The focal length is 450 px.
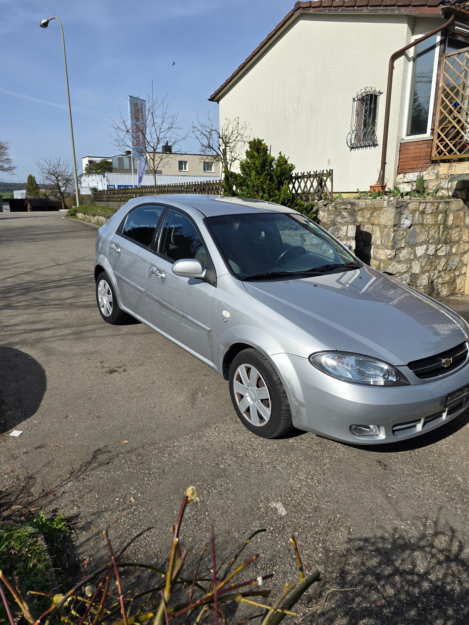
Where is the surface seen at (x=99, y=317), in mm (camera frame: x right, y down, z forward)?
(-1882, 63, 6269)

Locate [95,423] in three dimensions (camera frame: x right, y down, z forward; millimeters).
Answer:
(-1101, 883, 3574)

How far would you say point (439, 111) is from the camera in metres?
9.08

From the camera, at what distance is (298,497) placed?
2769 millimetres

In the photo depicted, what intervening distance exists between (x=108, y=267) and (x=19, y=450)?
2.70 meters

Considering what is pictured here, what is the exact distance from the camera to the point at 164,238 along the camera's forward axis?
4522 mm

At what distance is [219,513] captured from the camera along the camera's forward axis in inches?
103

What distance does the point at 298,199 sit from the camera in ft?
27.9

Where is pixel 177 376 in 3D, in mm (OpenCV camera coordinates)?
(-568, 636, 4502)

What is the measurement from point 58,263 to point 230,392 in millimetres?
7764

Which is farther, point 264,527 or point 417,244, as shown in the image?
point 417,244

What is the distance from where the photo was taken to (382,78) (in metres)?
10.7

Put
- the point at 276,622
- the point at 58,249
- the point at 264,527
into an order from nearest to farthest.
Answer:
the point at 276,622, the point at 264,527, the point at 58,249

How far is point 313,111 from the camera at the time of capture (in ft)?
42.7

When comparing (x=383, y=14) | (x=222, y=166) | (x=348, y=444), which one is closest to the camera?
(x=348, y=444)

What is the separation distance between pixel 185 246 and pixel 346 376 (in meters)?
2.09

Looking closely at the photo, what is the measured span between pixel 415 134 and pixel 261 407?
30.4 ft

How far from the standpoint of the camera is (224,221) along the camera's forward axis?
422 centimetres

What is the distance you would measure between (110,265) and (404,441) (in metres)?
3.74

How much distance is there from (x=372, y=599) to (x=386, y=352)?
1.40 m

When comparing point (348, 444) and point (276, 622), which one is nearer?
point (276, 622)

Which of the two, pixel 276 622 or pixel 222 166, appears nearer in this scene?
pixel 276 622

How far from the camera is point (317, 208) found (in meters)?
8.27
